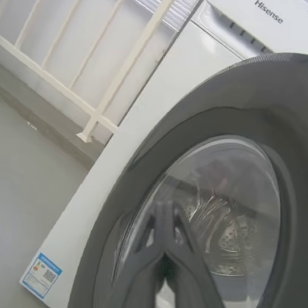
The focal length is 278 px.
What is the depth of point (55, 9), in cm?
150.3
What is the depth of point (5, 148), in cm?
120.4
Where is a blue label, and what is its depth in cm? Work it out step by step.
Position in the image: (41, 275)
Edge pixels: (29, 268), (53, 284)
Span in the image = sqrt((53 - 29)**2 + (284 - 268)**2) = 29 px
Actual span ~ 7.2 cm
Distance from the camera = focal length * actual span / span in the image = 278 * 7.2 / 29 = 69.0 cm
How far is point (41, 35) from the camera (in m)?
1.557
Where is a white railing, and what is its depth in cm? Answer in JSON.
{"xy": [62, 88], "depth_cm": 157.8}
